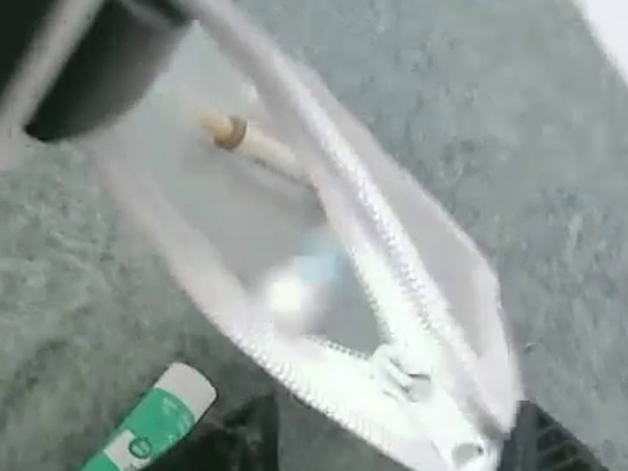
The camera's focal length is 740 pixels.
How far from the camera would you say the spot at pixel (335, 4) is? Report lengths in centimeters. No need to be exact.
around 46 cm

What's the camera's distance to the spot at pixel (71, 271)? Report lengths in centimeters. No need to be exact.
around 28 cm

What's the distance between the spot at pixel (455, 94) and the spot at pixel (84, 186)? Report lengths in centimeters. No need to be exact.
around 25 cm

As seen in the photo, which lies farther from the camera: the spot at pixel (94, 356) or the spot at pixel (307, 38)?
the spot at pixel (307, 38)

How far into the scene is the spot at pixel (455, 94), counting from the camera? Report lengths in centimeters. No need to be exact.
around 46 cm

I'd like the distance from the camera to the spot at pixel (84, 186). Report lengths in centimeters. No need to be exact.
around 29 cm

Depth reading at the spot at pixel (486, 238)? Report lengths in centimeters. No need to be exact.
around 42 cm

